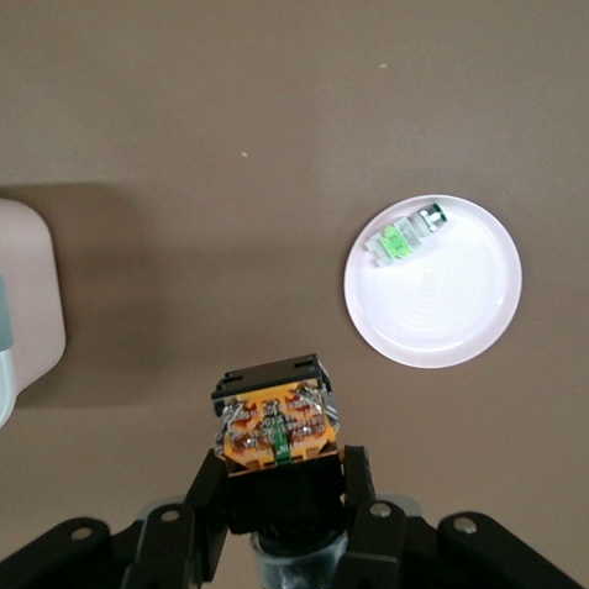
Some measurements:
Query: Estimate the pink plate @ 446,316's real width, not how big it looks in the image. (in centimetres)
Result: ~18.7cm.
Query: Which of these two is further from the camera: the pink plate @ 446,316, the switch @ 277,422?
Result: The pink plate.
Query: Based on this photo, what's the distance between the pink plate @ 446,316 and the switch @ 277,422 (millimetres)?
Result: ~402mm.
